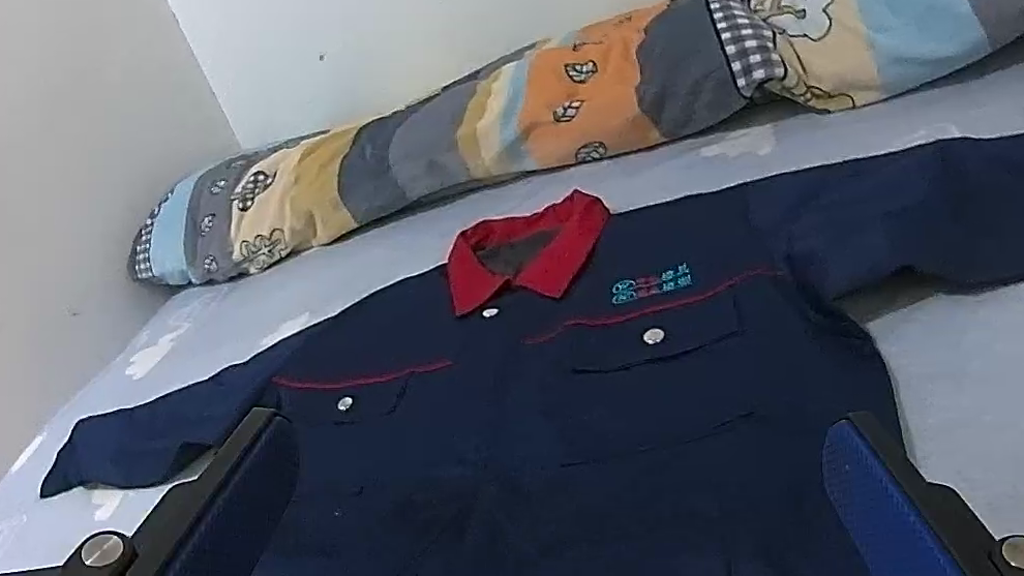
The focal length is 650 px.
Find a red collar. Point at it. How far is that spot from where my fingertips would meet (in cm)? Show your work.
Where the fingertips would meet: at (568, 406), depth: about 12.9 cm
Red collar: at (529, 249), depth: about 64.9 cm
Ahead = object depth - fingertip depth = 64.9 - 12.9 = 52.0 cm
Right of the fingertips: about -3.6 cm
Down from the fingertips: about -1.6 cm
Straight-line distance = sqrt(ahead^2 + right^2 + down^2) = sqrt(52.0^2 + (-3.6)^2 + (-1.6)^2) = 52.1 cm
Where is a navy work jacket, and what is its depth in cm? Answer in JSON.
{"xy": [573, 501], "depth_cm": 34.0}
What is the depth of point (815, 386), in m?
0.329
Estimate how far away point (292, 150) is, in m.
1.049
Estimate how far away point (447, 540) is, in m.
0.344
